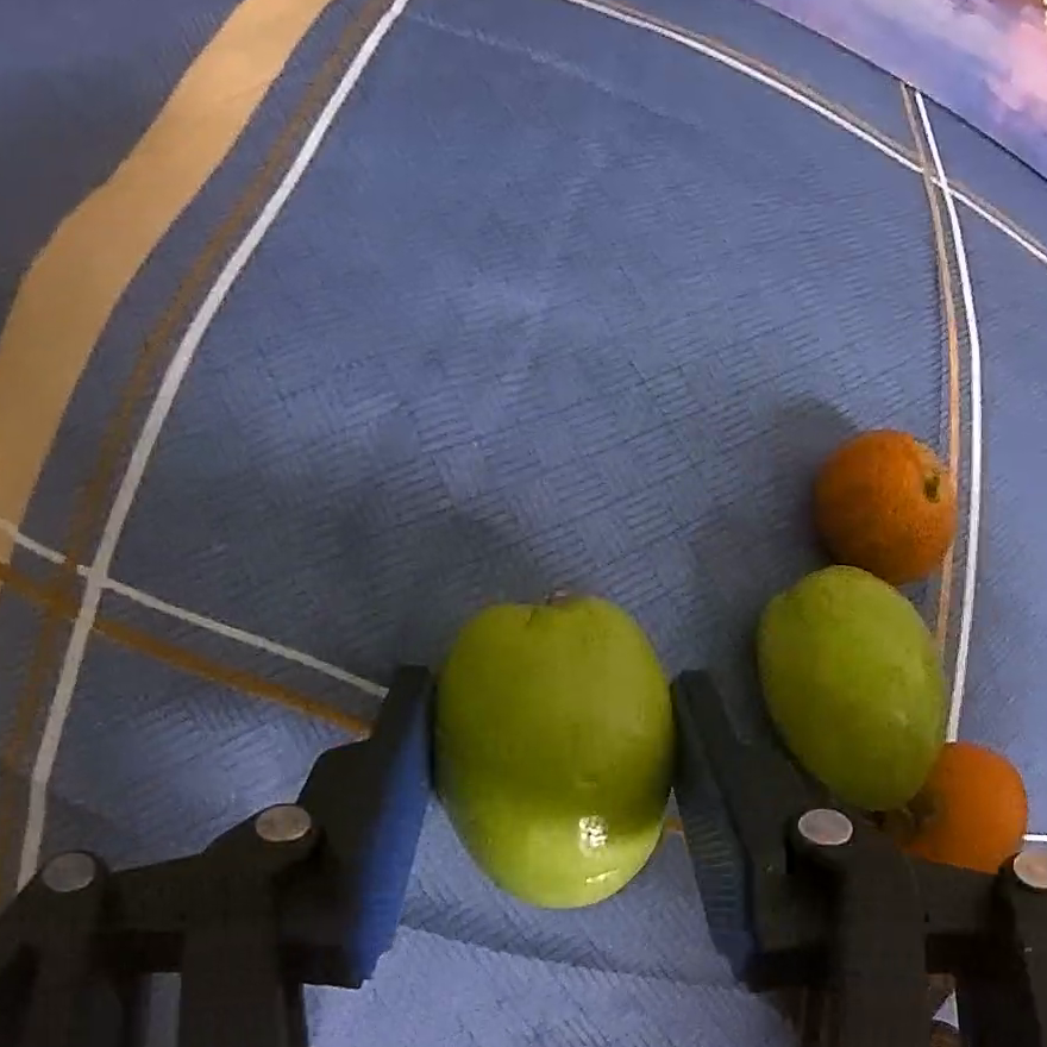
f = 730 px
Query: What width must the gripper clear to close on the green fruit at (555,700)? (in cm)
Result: 3.6 centimetres
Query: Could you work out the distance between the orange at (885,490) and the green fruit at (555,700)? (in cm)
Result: 9.2 centimetres
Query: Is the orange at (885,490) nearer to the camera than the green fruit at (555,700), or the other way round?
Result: the green fruit
